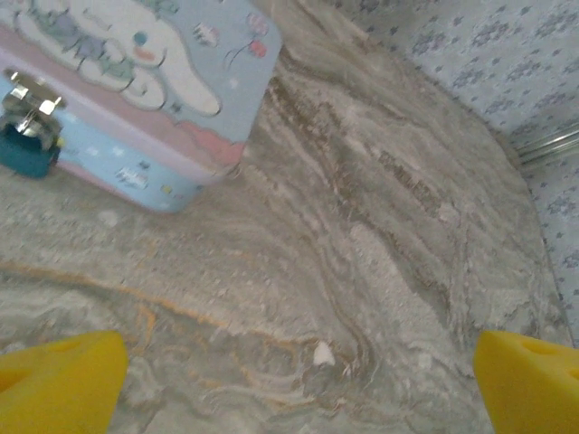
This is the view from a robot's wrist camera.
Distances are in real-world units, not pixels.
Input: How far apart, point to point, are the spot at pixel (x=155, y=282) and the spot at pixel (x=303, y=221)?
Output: 13.3 centimetres
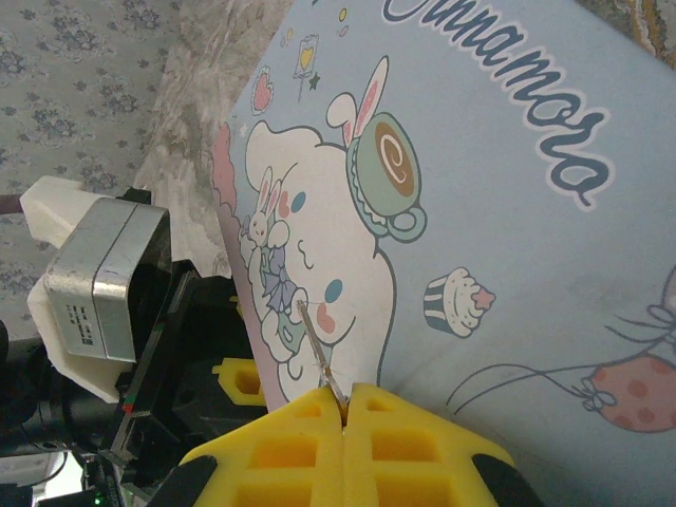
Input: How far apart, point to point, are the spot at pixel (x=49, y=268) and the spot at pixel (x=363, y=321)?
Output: 9.5 centimetres
